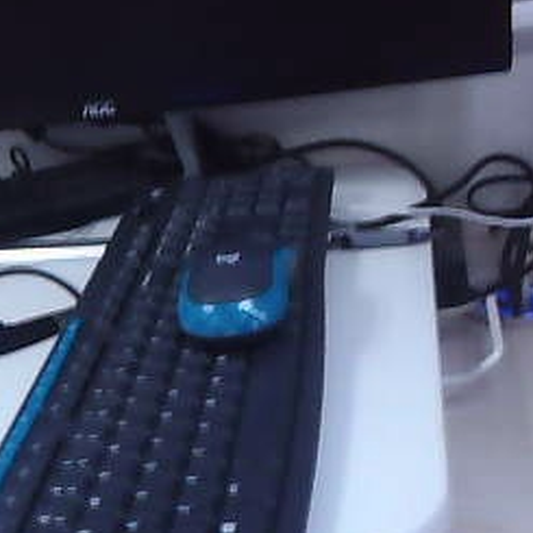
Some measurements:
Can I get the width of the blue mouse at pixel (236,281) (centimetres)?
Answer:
Around 5.3 centimetres across.
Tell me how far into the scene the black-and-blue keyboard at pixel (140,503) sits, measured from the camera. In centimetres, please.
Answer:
Maybe 39.7 centimetres.
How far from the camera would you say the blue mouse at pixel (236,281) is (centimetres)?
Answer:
Maybe 48.1 centimetres.
